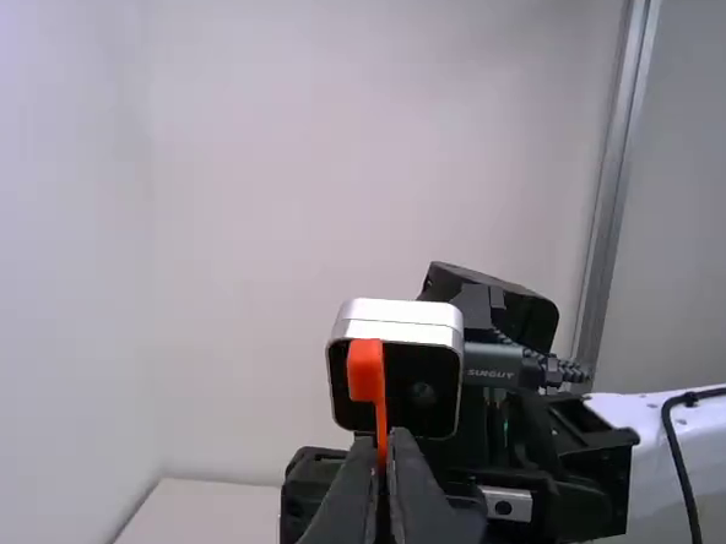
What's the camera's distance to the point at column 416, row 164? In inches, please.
32.8 in

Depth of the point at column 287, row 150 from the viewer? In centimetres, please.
83.9 cm

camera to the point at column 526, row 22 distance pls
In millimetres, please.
776 mm

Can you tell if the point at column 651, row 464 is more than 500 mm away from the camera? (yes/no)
no

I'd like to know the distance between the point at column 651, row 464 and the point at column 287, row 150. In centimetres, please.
72.3 cm

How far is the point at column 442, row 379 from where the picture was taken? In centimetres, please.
14.8 cm

